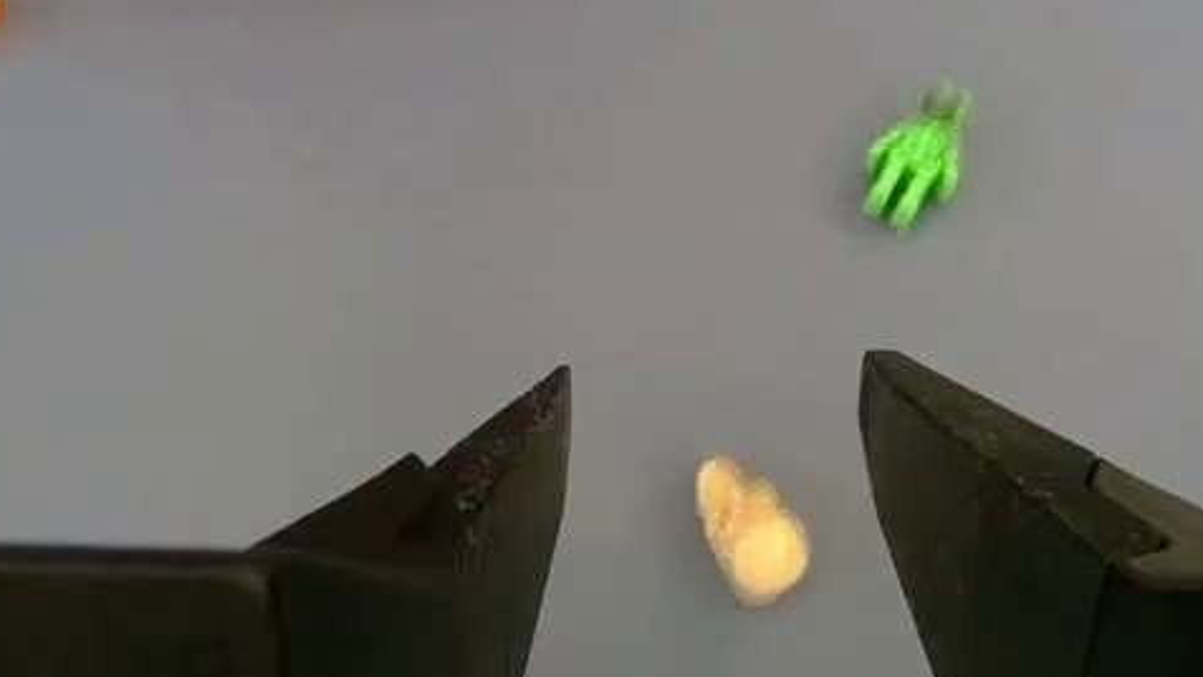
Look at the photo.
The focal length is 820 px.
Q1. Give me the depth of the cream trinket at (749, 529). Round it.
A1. Somewhere near 14 cm.

